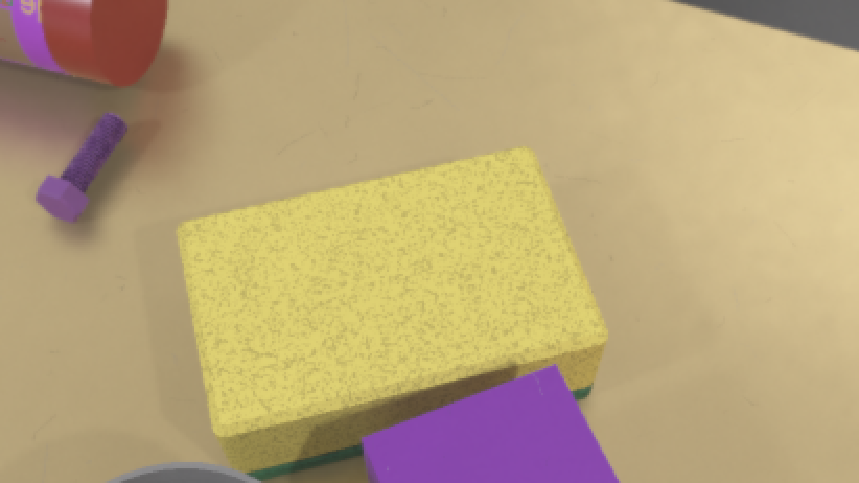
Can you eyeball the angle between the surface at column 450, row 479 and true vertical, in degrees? 90 degrees
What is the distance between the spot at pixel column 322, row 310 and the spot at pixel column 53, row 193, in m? 0.094 metres
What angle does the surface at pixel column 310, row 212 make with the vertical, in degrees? 90 degrees
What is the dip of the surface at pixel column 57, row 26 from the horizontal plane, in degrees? 66 degrees
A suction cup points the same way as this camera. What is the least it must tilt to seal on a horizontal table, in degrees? 34 degrees
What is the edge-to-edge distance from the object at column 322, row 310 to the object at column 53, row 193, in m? 0.041 metres
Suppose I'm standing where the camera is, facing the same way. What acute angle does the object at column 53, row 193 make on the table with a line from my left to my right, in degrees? 69 degrees
